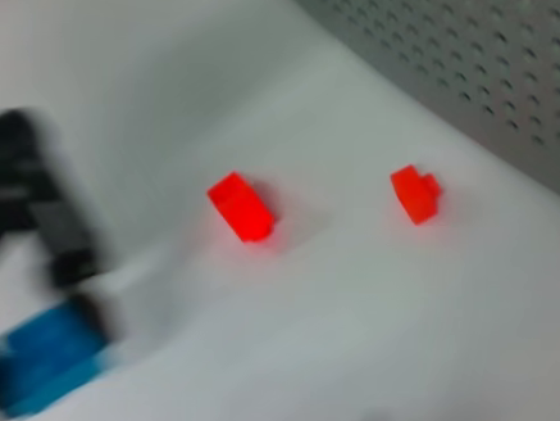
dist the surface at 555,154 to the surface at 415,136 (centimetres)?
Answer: around 7.8 cm
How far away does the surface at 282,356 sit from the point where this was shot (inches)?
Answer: around 11.3 in
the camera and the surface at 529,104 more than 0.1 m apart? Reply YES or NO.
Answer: YES
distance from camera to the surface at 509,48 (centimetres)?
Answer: around 22.1 cm
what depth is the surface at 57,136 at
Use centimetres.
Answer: around 38.8 cm
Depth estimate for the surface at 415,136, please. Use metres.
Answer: around 0.314 m
